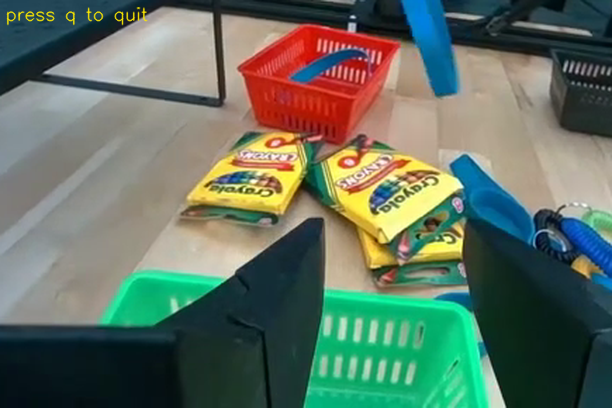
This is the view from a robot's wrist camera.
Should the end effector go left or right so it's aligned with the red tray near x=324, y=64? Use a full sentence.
From the hand's current position, the red tray near x=324, y=64 is to the left.
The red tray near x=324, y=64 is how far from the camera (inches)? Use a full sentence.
The red tray near x=324, y=64 lies at roughly 18.4 in from the camera.
